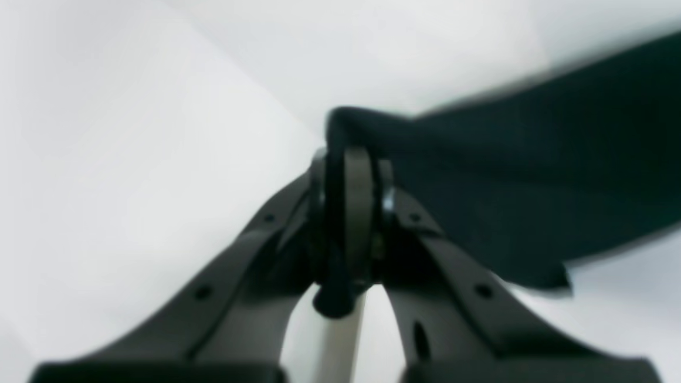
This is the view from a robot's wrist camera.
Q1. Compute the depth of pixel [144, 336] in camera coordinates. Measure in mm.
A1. 55 millimetres.

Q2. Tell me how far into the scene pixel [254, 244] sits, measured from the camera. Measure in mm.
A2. 76 millimetres.

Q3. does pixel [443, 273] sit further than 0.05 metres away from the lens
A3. Yes.

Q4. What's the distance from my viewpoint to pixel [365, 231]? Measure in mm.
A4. 94 millimetres.

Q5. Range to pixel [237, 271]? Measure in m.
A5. 0.069 metres.

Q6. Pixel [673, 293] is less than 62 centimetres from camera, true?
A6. Yes.

